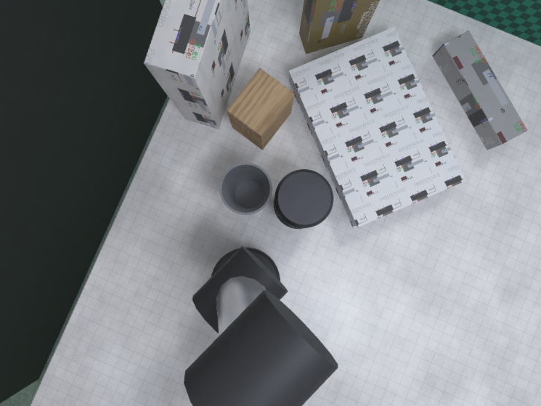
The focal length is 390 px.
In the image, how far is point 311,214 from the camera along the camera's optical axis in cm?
48.7

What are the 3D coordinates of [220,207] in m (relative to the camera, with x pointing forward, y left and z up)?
(0.597, 0.076, -0.007)

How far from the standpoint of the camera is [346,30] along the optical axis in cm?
57.6

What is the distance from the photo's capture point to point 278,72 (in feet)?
2.014

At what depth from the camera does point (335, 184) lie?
0.591 m

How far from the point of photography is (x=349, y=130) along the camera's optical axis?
1.875ft

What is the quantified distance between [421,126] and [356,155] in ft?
0.343

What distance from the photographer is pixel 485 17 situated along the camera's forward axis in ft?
3.509

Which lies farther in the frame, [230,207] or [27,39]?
[27,39]

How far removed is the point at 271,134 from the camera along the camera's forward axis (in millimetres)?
574

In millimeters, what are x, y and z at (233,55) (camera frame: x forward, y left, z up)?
(551, 52, 206)

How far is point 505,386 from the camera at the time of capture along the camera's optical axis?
0.578 m

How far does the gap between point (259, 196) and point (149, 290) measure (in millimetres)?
218

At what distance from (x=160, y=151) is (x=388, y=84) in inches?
13.99

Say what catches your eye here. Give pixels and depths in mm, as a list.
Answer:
- book (374, 128): 572 mm
- box (200, 50): 408 mm
- cup (245, 188): 596 mm

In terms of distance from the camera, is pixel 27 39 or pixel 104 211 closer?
pixel 27 39

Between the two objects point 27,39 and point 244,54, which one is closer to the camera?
point 244,54

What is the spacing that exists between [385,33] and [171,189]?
395 millimetres
